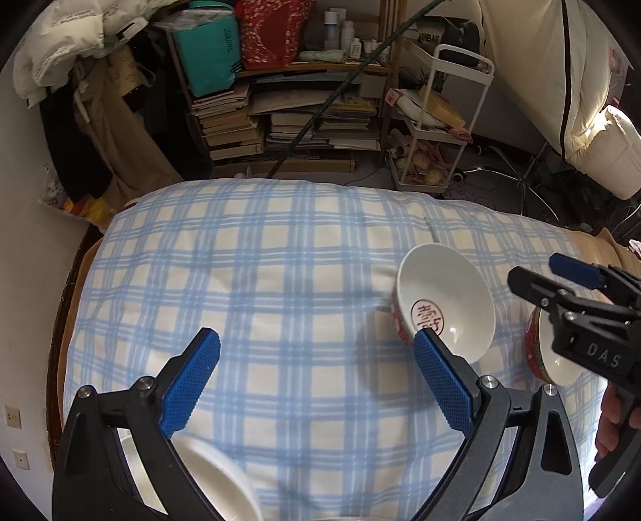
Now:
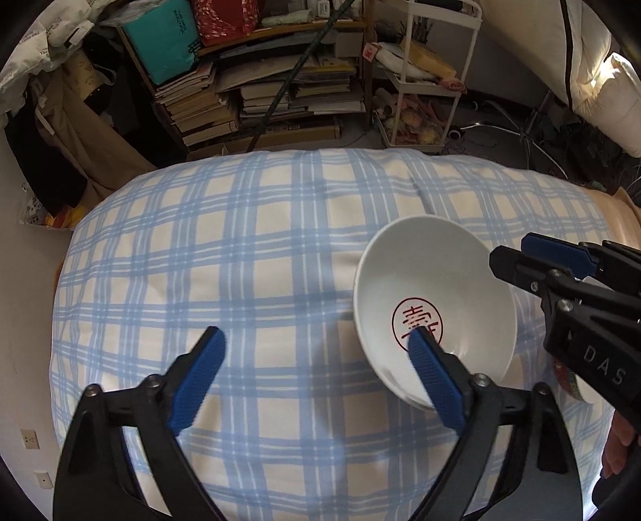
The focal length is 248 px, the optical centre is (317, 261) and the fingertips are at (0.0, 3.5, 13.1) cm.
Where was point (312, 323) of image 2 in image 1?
[355, 312]
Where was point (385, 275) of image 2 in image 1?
[408, 282]
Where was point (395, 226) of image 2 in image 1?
[416, 250]
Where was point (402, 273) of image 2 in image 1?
[420, 282]
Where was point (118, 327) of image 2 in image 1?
[176, 309]
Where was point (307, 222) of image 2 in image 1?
[352, 242]
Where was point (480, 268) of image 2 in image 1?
[471, 282]
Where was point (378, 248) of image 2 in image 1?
[406, 264]
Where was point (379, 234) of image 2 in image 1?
[407, 255]
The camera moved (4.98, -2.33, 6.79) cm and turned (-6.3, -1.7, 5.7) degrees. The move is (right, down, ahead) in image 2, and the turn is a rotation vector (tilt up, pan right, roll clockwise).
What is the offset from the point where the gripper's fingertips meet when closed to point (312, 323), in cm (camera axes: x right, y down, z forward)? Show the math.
In image 1: (355, 312)
Lens distortion: small
Corrected for the turn = (355, 312) rotated by (6.3, 1.7, -5.7) degrees = (365, 280)
Parallax in x = 365 - 312 = 53 px
Pixels from centre = 365 - 317 = 48 px
Depth = (focal length · move right - pixels from centre · move ahead) / parallax = (248 · 4.98 - 48 · 6.79) / 53 = (1235.04 - 325.92) / 53 = 909.12 / 53 = 17.2 cm
Right of the camera = (x - centre x) · depth / focal length = (312 - 317) · 17.2 / 248 = -0.3 cm
Down from the camera = (y - centre y) · depth / focal length = (323 - 261) · 17.2 / 248 = 4.3 cm
From the fingertips = (right, down, depth) - fingertips = (-0.3, 4.3, 17.2) - (0.0, 3.5, 13.1) = (-0.3, 0.8, 4.1) cm
Would the fingertips close on that exact spot? no
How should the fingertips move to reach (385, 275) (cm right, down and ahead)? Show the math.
In image 1: (408, 282)
Lens distortion: too large to triangulate
Depth by eye ≈ 15.1 cm
Right of the camera ≈ 4.3 cm
Down from the camera ≈ 0.9 cm
From the fingertips = (right, down, depth) - fingertips = (4.3, 0.9, 15.1) - (0.0, 3.5, 13.1) = (4.3, -2.6, 2.0) cm
Would the fingertips close on that exact spot? no
